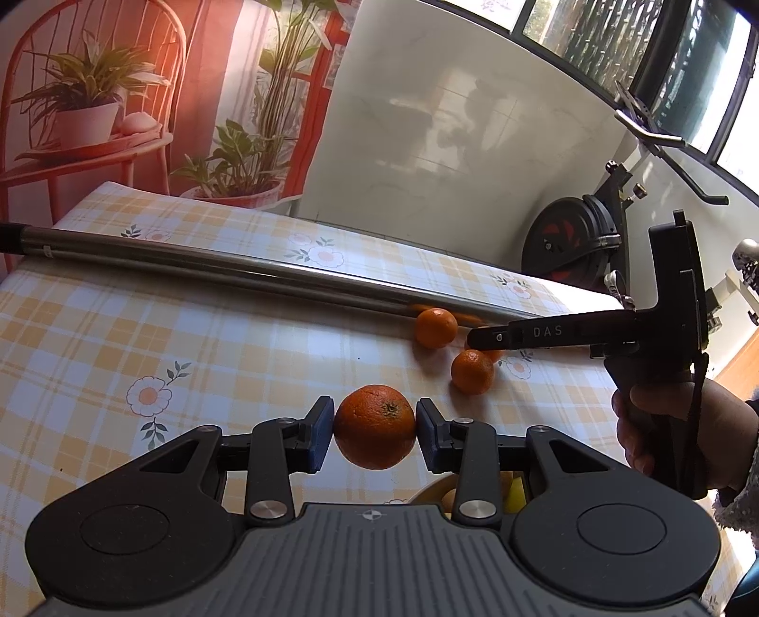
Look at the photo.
Input: Is the brownish round fruit at (375, 425) small enough across to fit a 2 in opening?
Output: yes
Input: From where this photo was taken, how far away is the brownish round fruit at (375, 425)? Tell me briefly.
Output: 5.0 in from the camera.
